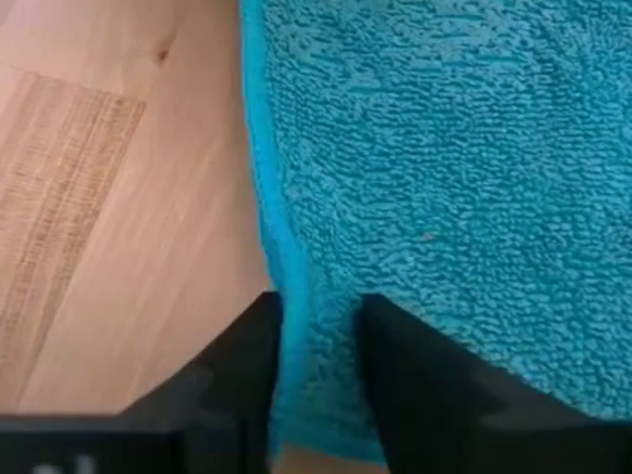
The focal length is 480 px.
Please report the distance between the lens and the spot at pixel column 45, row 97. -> Roughly 4.3 inches.
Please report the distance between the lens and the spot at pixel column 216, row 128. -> Roughly 4.3 inches.
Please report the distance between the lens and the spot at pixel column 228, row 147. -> Roughly 4.3 inches.
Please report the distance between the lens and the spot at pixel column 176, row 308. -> Roughly 3.8 inches.
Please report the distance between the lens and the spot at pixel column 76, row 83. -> Roughly 4.4 inches.
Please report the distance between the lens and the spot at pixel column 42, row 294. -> Roughly 3.5 inches.
